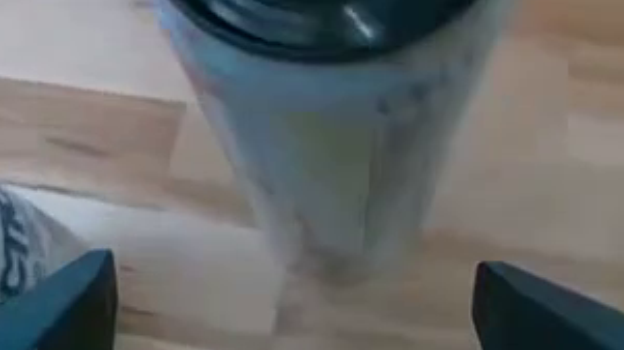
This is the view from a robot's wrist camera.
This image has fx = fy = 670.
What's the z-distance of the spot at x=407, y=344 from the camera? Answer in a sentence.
Its depth is about 224 millimetres.

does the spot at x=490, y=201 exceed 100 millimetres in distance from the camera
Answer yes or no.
yes

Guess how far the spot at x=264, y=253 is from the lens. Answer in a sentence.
That's 236 millimetres.

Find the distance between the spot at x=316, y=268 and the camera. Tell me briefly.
Maybe 223 millimetres.

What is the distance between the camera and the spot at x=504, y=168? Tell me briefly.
Roughly 241 millimetres from the viewpoint.

